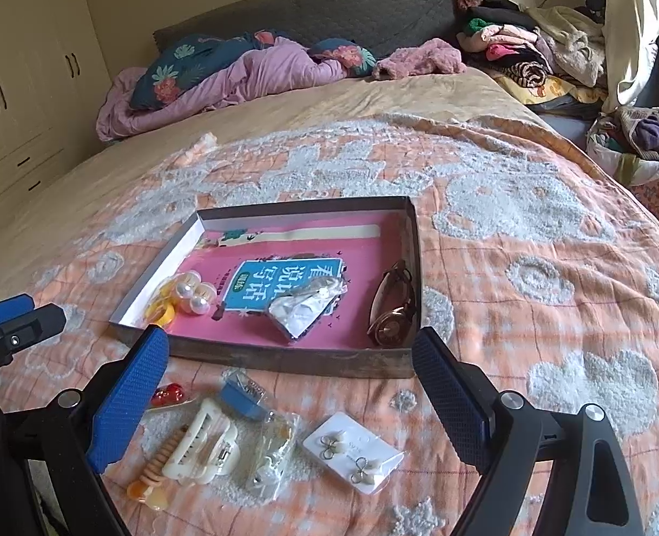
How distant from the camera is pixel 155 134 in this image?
4.249 ft

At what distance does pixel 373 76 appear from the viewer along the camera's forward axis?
1.270 m

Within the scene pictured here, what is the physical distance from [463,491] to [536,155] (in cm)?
56.0

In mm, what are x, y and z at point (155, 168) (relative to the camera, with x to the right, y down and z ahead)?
(-480, -274, 800)

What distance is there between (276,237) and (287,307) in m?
0.165

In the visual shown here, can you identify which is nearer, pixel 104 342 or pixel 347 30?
pixel 104 342

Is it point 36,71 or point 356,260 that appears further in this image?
point 36,71

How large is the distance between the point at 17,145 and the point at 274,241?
7.811 feet

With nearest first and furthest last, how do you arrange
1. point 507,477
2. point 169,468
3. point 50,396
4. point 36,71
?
1. point 507,477
2. point 169,468
3. point 50,396
4. point 36,71

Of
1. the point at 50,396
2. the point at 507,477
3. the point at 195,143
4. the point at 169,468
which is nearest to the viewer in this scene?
the point at 507,477

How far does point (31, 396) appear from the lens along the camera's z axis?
0.260 meters

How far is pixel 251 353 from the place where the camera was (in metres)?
0.260

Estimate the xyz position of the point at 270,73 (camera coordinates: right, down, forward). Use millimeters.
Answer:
(-252, -889, 1326)

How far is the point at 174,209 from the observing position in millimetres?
562

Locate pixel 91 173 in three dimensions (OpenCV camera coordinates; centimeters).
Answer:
(-92.4, -35.8, 101.5)

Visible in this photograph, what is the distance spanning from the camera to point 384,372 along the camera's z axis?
0.251m

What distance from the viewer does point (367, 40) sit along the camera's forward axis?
5.348ft

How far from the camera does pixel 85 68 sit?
1.824 m

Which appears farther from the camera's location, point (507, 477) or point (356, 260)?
point (356, 260)

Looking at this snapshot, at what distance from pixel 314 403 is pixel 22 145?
2571 millimetres

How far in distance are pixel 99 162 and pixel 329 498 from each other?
1510 millimetres

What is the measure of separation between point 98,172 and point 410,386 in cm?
129.1

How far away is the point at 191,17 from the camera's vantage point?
69.85 inches
